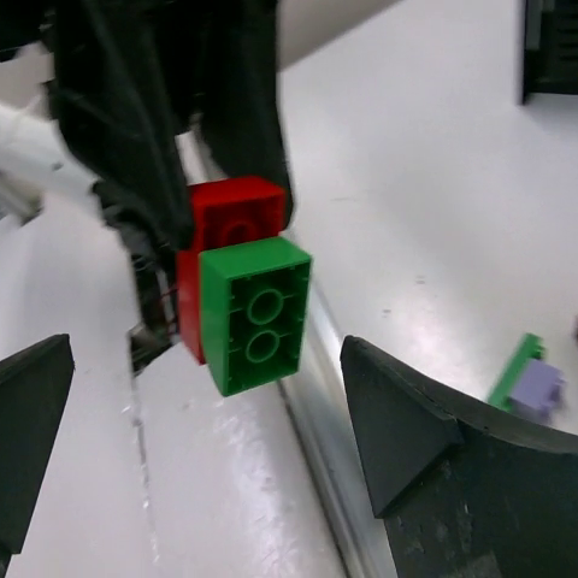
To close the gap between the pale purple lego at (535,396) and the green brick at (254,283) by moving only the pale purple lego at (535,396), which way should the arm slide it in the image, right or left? left
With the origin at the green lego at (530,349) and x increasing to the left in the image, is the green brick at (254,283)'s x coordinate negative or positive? positive
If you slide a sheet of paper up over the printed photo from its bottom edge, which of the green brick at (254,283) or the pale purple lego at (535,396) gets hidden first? the pale purple lego
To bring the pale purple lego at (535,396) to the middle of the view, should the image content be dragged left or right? left
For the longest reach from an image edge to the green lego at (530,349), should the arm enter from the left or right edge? left
